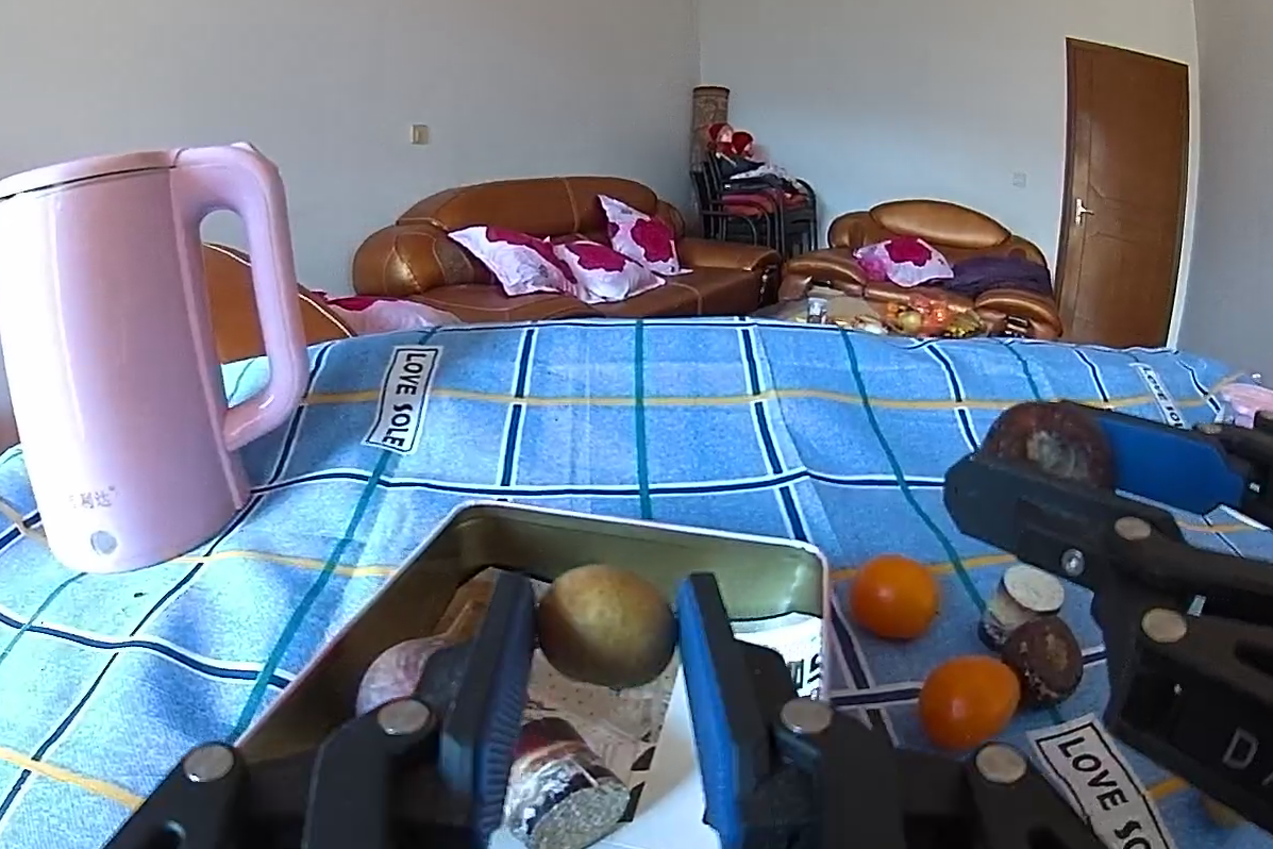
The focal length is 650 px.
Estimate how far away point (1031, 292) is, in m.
2.865
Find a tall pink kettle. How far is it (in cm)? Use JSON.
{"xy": [130, 428], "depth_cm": 27.1}
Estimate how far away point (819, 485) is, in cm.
34.6
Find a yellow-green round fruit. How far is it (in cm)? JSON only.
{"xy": [608, 630], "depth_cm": 11.4}
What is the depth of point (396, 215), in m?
2.549
